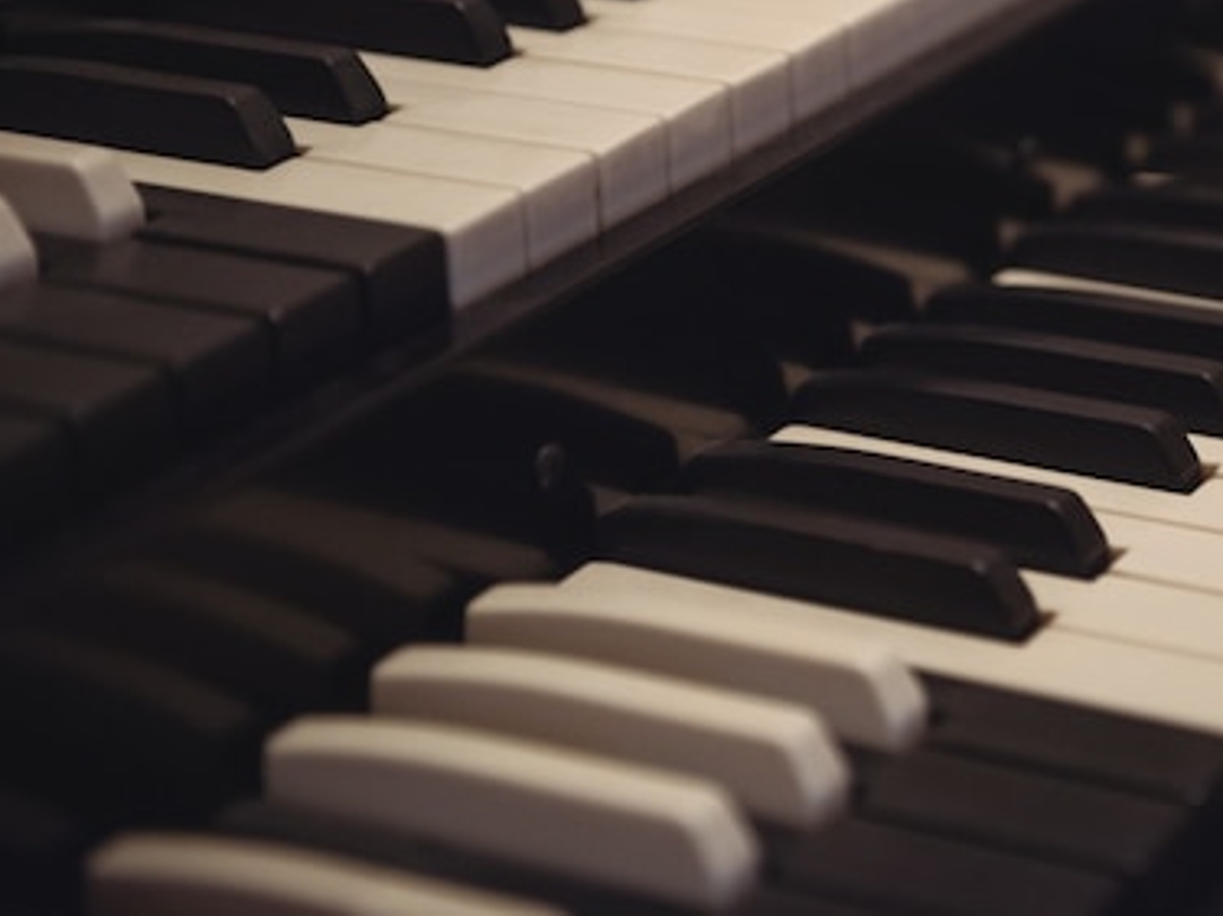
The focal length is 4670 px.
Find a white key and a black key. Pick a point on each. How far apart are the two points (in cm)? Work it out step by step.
White key: at (1038, 666), depth ≈ 70.6 cm
Black key: at (823, 562), depth ≈ 73.2 cm
Gap in the image plane ≈ 3.6 cm
Depth gap = 73.2 − 70.6 = 2.6 cm
Total distance = √(gap in the image plane² + depth gap²) = √(3.6² + 2.6²) = 4.4 cm
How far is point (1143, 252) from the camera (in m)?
0.877
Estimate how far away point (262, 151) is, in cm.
75.5
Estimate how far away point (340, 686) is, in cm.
71.7
